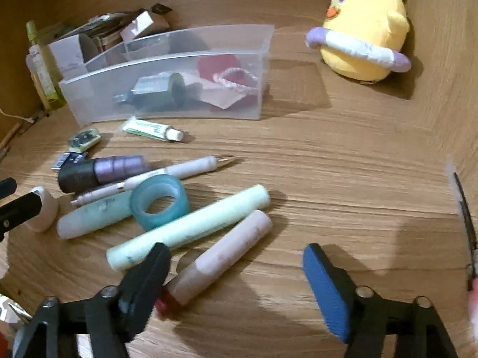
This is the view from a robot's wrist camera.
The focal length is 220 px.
- To push the pale green tube located at 196,229 toward the black-purple cylinder located at 102,171, should I put my hand on the right or left side of the pale green tube located at 196,229, as seen from the camera?
= right
- If the photo is cropped starting at the lower edge, would the pink tube located at 229,254 be removed before the black-purple cylinder located at 102,171?
= yes
- Pushed sideways the long way to the frame's border, which border does the black-purple cylinder located at 102,171 hit, right or left?
= right
- If the image is covered over from the top downward, is the black-purple cylinder located at 102,171 hidden before the pink tube located at 229,254?
= yes
